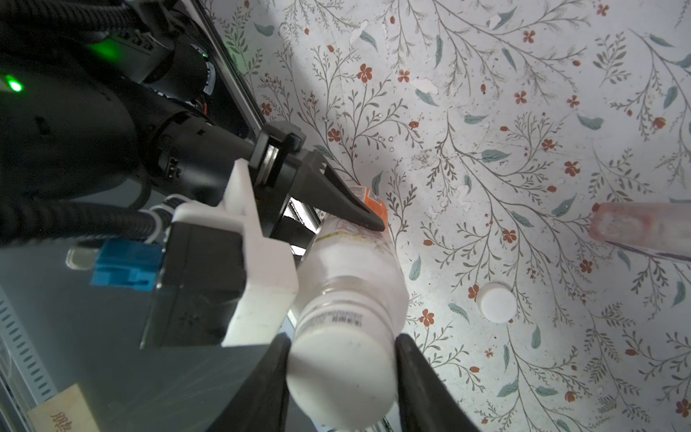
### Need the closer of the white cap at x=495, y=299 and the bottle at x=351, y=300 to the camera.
the bottle

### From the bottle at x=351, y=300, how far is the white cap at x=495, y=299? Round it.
about 26 cm

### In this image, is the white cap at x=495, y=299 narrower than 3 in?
yep

